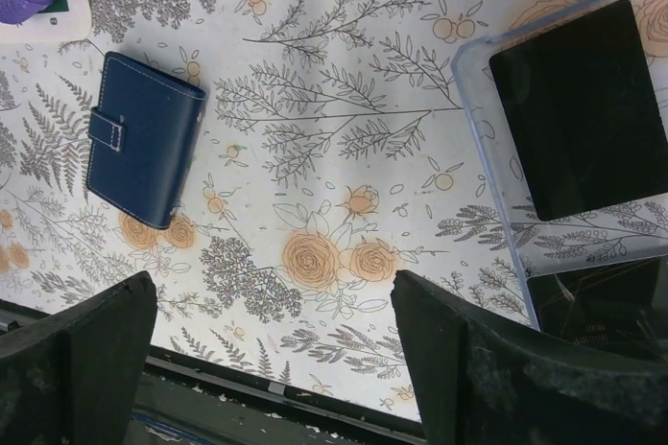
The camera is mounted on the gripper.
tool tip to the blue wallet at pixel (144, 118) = 174 millimeters.
